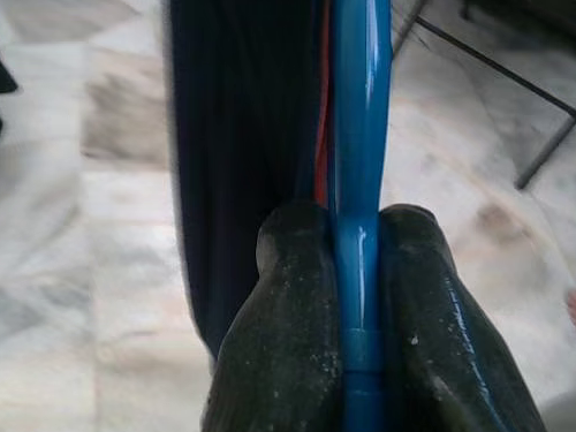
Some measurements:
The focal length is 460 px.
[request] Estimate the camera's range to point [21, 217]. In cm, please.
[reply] 89.1cm
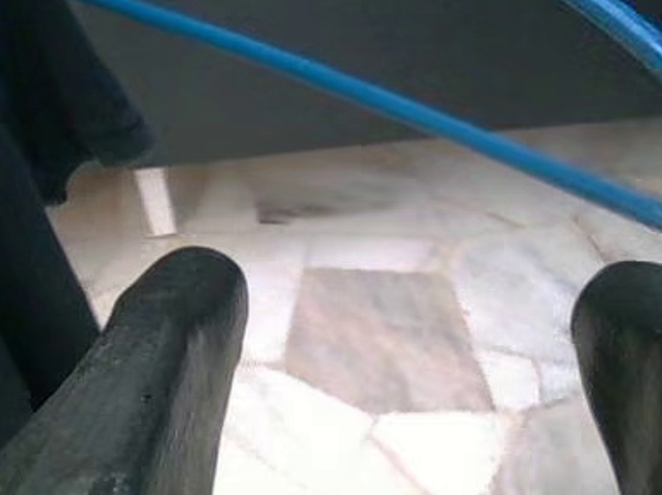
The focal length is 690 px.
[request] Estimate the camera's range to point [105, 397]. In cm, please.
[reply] 6.4cm
